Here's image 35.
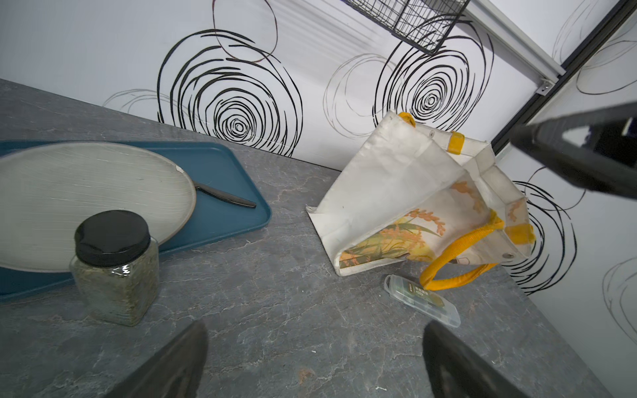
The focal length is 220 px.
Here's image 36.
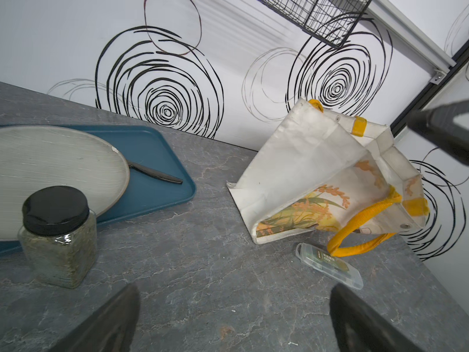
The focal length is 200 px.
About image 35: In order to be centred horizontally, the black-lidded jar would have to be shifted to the right.
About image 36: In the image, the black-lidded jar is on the left.
